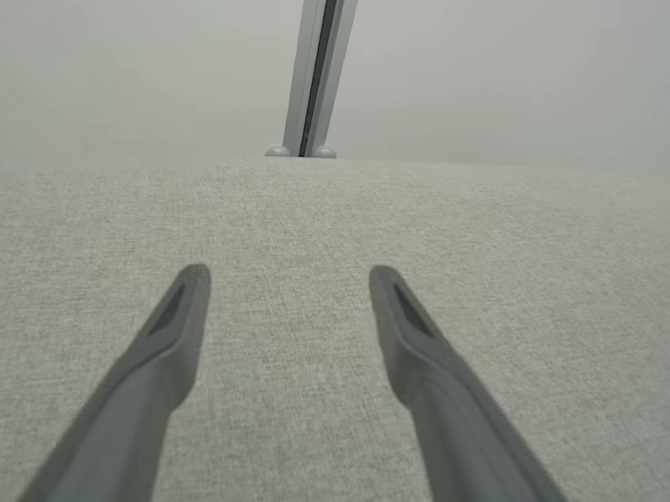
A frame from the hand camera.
- distance from camera to pixel column 84, row 293, in metres? No need to be exact.
- 0.17 metres.
- Guess how far pixel column 277, row 130 is from the lens. [metres] No need to be exact.
- 0.61 metres.
- I need to know if pixel column 345, row 442 is closer than 0.077 metres to the camera.
- No.
- Let me check the distance from pixel column 525, row 349 to pixel column 277, row 130. [metres] No need to be exact.
- 0.50 metres.
- Note to self: check how much farther pixel column 585, row 106 is from the camera than pixel column 282, row 74. [metres] No need to be exact.
- 0.19 metres.
- Camera distance of pixel column 525, row 349, in metres? No need to be exact.
- 0.20 metres.
- Work out how far pixel column 323, row 232 is from the camera's viewpoint. [metres] No need to be exact.
- 0.24 metres.
